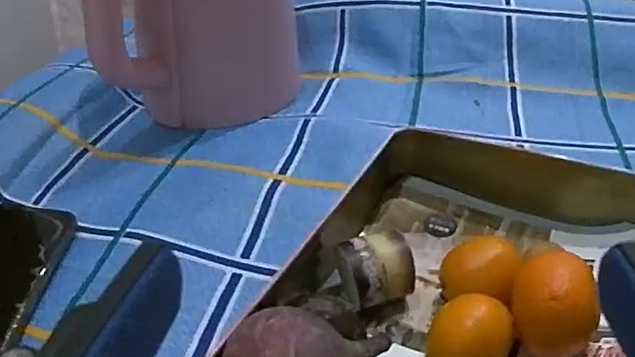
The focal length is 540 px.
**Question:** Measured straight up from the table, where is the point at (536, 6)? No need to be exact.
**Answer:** Roughly 5cm.

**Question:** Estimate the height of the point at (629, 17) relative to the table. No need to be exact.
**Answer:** Roughly 6cm.

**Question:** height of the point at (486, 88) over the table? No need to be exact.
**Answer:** Roughly 0cm.

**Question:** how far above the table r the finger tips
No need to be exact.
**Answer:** Roughly 11cm.

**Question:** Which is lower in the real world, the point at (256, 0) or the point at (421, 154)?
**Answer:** The point at (421, 154).

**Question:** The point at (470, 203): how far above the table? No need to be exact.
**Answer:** Roughly 0cm.

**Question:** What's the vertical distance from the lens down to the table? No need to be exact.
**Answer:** Roughly 20cm.

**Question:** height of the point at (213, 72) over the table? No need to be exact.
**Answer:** Roughly 4cm.

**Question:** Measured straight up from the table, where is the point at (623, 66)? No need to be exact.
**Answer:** Roughly 2cm.

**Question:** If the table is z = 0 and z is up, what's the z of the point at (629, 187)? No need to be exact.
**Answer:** Roughly 4cm.

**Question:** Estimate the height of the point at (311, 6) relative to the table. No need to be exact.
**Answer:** Roughly 4cm.

